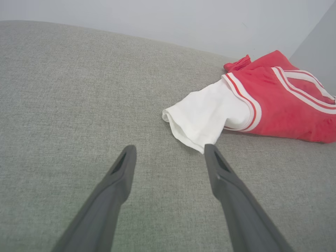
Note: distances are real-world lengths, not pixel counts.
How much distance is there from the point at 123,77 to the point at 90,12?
0.353 metres

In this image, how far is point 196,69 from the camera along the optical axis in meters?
0.309

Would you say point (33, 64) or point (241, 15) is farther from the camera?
point (241, 15)

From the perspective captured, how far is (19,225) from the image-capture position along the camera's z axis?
13.3 centimetres

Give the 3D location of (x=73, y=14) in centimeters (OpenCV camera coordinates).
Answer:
(-25.8, -30.5, 45.8)

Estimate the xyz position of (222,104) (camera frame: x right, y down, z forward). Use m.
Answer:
(0.066, -0.027, 0.206)

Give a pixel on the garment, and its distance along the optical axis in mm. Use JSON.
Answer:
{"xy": [282, 104], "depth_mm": 218}

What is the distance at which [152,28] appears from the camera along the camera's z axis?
1.706ft

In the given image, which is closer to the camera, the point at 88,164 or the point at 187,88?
the point at 88,164

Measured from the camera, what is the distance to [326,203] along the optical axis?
202mm

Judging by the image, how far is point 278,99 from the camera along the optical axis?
221 millimetres

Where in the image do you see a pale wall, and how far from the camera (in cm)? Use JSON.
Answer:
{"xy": [159, 21], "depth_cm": 50.6}

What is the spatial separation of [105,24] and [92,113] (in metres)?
0.412

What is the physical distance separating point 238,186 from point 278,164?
0.180 m

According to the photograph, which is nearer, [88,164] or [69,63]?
[88,164]

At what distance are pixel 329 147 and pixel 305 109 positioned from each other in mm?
90

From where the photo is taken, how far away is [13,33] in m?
0.283

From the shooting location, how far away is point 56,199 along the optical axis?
0.148m

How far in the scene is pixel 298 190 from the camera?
0.663ft
